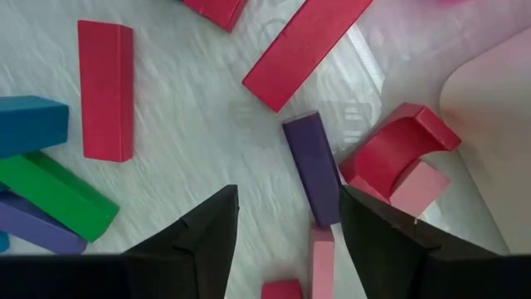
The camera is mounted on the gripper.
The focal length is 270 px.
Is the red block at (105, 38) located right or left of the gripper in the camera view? left
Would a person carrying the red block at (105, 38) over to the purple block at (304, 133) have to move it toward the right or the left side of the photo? right
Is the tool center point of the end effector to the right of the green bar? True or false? true
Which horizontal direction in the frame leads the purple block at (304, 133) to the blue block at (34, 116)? left
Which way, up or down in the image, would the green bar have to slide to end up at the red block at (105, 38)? up
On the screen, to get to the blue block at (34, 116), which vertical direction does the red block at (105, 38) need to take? down
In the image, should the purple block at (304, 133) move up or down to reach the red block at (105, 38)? up
